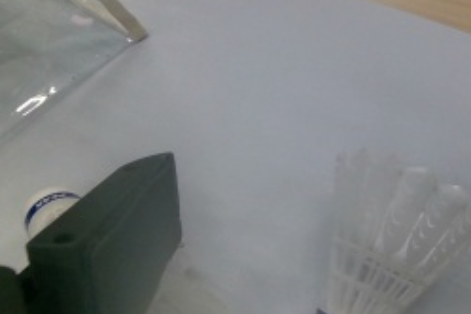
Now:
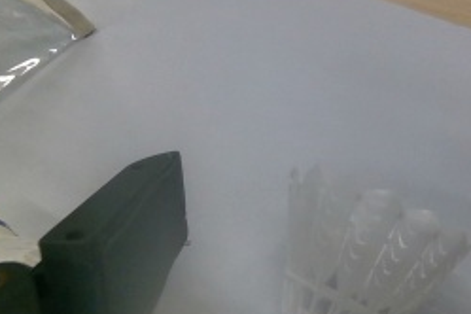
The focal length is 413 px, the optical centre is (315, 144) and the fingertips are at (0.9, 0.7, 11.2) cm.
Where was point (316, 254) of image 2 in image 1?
[362, 222]
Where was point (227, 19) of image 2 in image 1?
[264, 27]
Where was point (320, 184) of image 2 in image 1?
[367, 163]
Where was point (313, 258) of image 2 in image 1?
[359, 226]
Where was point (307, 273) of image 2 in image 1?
[354, 239]
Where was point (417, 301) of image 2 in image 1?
[447, 263]
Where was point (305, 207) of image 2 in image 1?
[352, 183]
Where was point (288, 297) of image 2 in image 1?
[336, 261]
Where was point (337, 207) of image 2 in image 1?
[382, 182]
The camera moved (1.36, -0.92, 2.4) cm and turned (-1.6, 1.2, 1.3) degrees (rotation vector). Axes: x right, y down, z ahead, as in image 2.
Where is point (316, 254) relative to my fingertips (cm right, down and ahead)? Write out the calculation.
Match in image 1: (362, 222)
Lens distortion: small
With the camera's turn undone = (362, 222) rotated by (1.6, -1.2, -1.3) degrees = (355, 209)
Shift in y = 209 − 254 = -45 px
Pixels from centre = 209 − 144 = 65 px
Depth = (focal length × move down − pixels from centre × move ahead) / shift = (413 × (-0.92) − 65 × 2.4) / (-45) = (-379.96 − 156) / (-45) = -535.96 / (-45) = 11.9 cm
Right of the camera = (x − centre x) × depth / focal length = (316 − 315) × 11.9 / 413 = 0.0 cm
Down from the camera = (y − centre y) × depth / focal length = (254 − 144) × 11.9 / 413 = 3.2 cm
Offset = (right, down, depth) − fingertips = (0.0, 3.2, 11.9) − (0.9, 0.7, 11.2) = (-0.9, 2.5, 0.7) cm
Between the fingers? no
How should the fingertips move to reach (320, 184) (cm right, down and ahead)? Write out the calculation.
Match in image 1: (367, 163)
Lens distortion: small
With the camera's turn undone = (367, 163) rotated by (1.6, -1.2, -1.3) degrees = (358, 150)
Shift in x = 358 − 320 = 38 px
Pixels from centre = 358 − 315 = 43 px
Depth = (focal length × move right − pixels from centre × move ahead) / shift = (413 × 1.36 − 43 × 2.4) / 38 = (561.68 − 103.2) / 38 = 458.48 / 38 = 12.1 cm
Right of the camera = (x − centre x) × depth / focal length = (320 − 315) × 12.1 / 413 = 0.1 cm
Down from the camera = (y − centre y) × depth / focal length = (184 − 144) × 12.1 / 413 = 1.2 cm
Offset = (right, down, depth) − fingertips = (0.1, 1.2, 12.1) − (0.9, 0.7, 11.2) = (-0.8, 0.5, 0.9) cm
Between the fingers? maybe
